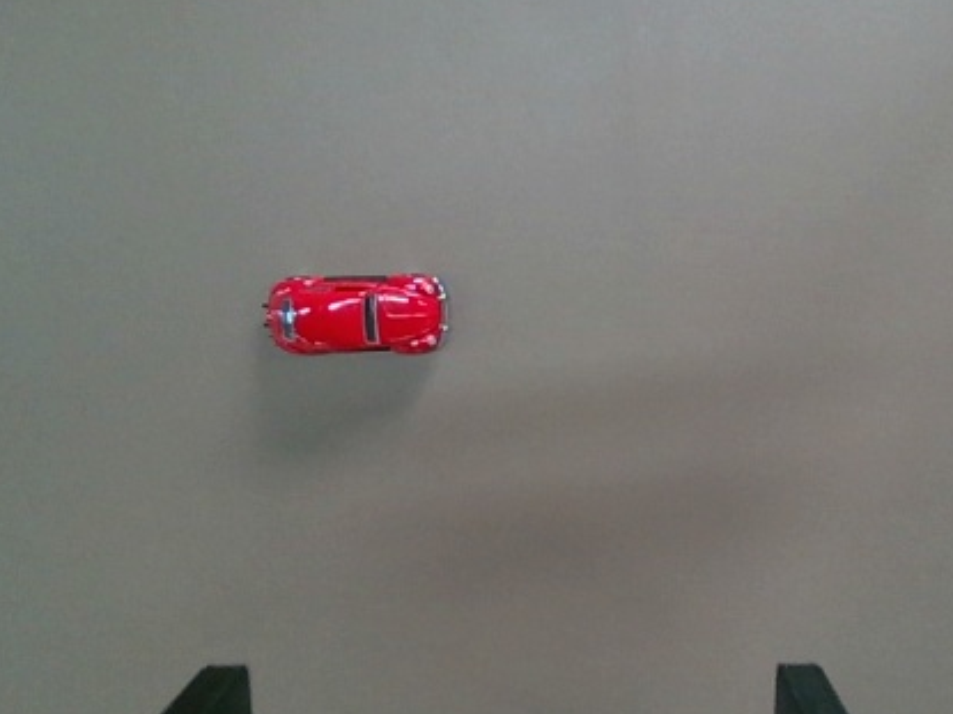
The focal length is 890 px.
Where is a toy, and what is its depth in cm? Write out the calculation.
Position in the image: (318, 315)
Endpoints: (265, 314), (446, 314)
Apparent span = 446 − 265 = 181 px
Physical span ≈ 10.3 cm
Depth = focal length × physical span / apparent span = 890 × 10.3 / 181 = 50.6 cm
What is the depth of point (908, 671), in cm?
59.2
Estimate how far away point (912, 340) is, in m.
0.555
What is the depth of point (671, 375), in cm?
55.9
